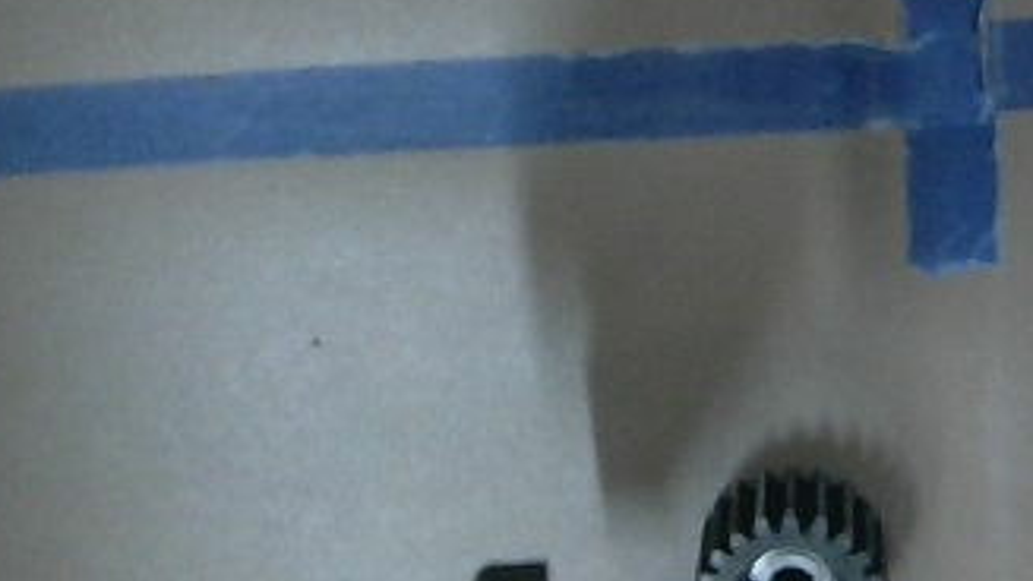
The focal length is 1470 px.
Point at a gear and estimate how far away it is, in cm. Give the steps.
Position in the image: (794, 576)
Edges: (696, 576), (886, 576)
Span in pixels = 886 - 696 = 190 px
True span ≈ 2.1 cm
Depth = focal length * true span / span in pixels = 1470 * 2.1 / 190 = 16.2 cm
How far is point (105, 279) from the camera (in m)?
0.17
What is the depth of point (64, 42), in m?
0.16
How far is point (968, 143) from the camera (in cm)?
15.9
